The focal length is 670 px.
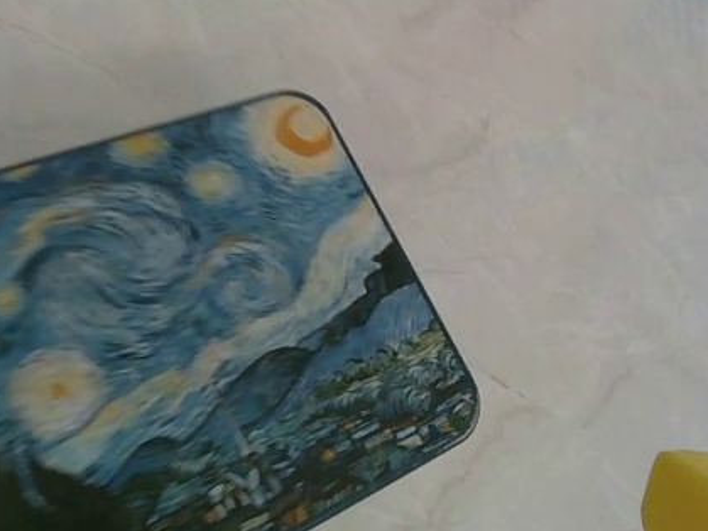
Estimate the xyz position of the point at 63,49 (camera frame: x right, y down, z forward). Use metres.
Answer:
(-0.133, -0.099, 0.290)

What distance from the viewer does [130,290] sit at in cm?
18.5

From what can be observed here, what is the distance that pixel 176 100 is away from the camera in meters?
0.299

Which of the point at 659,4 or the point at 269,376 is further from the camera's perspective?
the point at 659,4

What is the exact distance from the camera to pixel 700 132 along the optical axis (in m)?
0.400

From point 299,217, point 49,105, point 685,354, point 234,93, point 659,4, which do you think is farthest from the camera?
point 659,4

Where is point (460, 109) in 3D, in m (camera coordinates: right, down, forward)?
(0.055, -0.082, 0.349)

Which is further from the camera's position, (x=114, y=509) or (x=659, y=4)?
(x=659, y=4)

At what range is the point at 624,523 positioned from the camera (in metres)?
0.292

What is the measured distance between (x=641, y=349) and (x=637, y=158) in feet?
0.368

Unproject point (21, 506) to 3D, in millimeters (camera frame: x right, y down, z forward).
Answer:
(-81, 59, 158)

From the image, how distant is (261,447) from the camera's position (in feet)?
0.594

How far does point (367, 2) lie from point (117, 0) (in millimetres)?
132

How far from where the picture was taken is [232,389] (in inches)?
7.24

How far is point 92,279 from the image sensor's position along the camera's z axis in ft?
0.597

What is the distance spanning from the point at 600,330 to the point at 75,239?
0.244m

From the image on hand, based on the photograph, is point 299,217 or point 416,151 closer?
point 299,217

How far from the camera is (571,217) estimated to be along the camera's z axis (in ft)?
1.134

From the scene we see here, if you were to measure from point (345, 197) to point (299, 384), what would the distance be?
0.209 feet

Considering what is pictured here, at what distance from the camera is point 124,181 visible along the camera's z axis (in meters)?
0.195

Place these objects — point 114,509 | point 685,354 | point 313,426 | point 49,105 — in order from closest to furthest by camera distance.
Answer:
point 114,509 → point 313,426 → point 49,105 → point 685,354

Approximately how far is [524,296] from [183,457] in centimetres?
19.4

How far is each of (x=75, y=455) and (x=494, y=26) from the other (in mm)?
321
